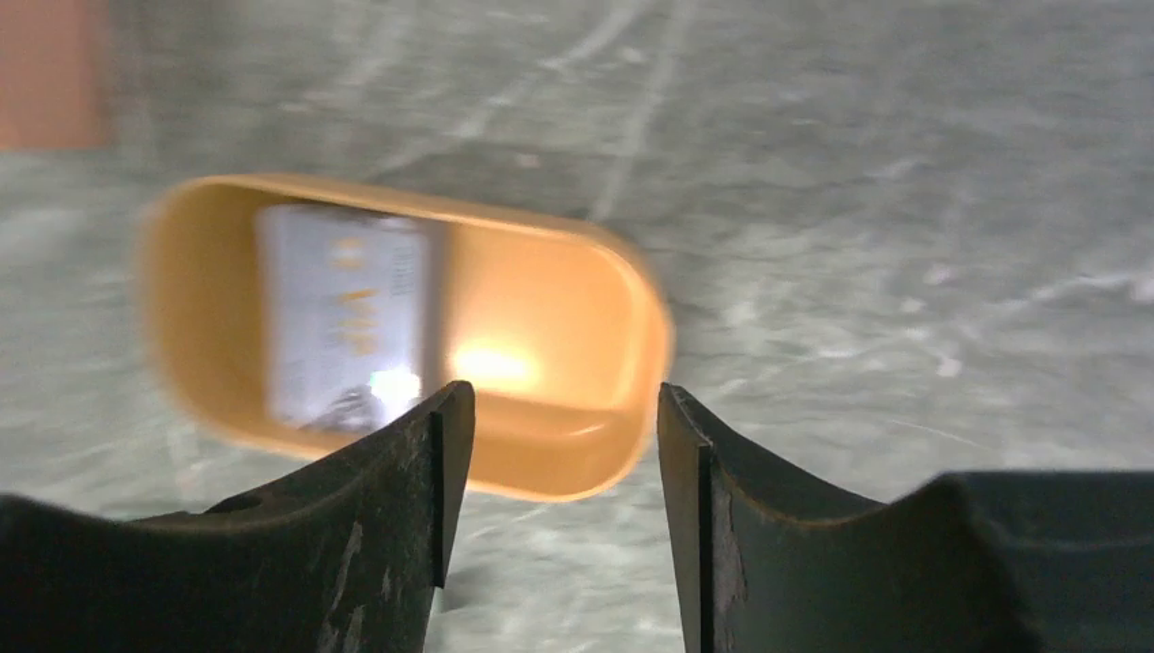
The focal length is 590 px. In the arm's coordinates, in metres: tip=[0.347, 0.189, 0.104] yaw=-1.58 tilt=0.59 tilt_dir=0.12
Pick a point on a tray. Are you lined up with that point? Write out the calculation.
Tray: at (633, 333)
Going straight down, the gripper lands at: (596, 303)
Gap right in the image ≈ 0.015 m
Gap up in the image ≈ -0.013 m
Image right, in the arm's axes = (cos(yaw), sin(yaw)) = (cos(-1.58), sin(-1.58)) = (-0.009, -1.000)
Image up, in the arm's axes = (-sin(yaw), cos(yaw)) = (1.000, -0.009)
Move = gap right * image right + gap up * image up = 0.015 * (-0.009, -1.000) + (-0.013) * (1.000, -0.009) = (-0.013, -0.015) m
Goal = tip + move = (0.347, 0.189) + (-0.013, -0.015) = (0.334, 0.174) m
Length of the move = sqrt((-0.013)^2 + (-0.015)^2) = 0.01985 m
Lined up (within 0.02 m)? 0.01985 < 0.02, so yes
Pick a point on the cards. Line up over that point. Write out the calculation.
Cards: at (340, 313)
Going straight down, the gripper lands at: (596, 303)
Gap right in the image ≈ -0.094 m
Gap up in the image ≈ 0.002 m
Image right, in the arm's axes = (cos(yaw), sin(yaw)) = (cos(-1.58), sin(-1.58)) = (-0.009, -1.000)
Image up, in the arm's axes = (-sin(yaw), cos(yaw)) = (1.000, -0.009)
Move = gap right * image right + gap up * image up = -0.094 * (-0.009, -1.000) + 0.002 * (1.000, -0.009) = (0.003, 0.094) m
Goal = tip + move = (0.347, 0.189) + (0.003, 0.094) = (0.350, 0.283) m
Length of the move = sqrt(0.003^2 + 0.094^2) = 0.094 m
Lined up before moving (within 0.02 m)? 0.094 >= 0.02, so no
